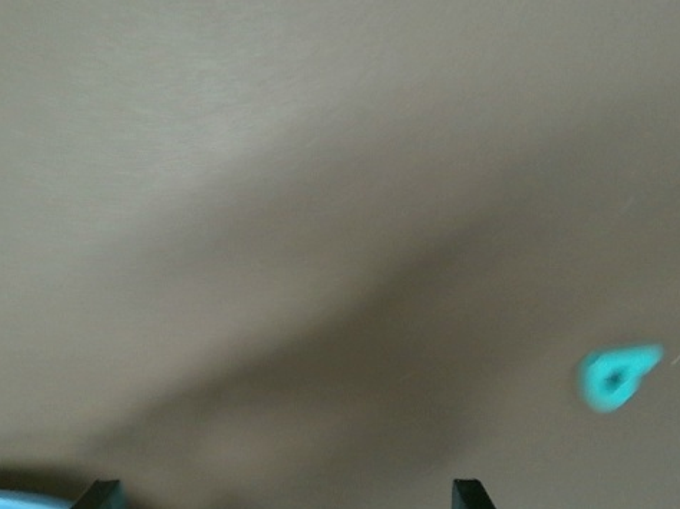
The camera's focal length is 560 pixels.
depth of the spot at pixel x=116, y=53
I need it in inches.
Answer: Approx. 8.2 inches
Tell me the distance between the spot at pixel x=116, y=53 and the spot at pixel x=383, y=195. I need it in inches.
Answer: Approx. 4.6 inches
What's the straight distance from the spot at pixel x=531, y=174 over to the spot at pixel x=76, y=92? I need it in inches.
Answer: Approx. 7.2 inches
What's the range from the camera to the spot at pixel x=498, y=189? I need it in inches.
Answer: Approx. 9.3 inches
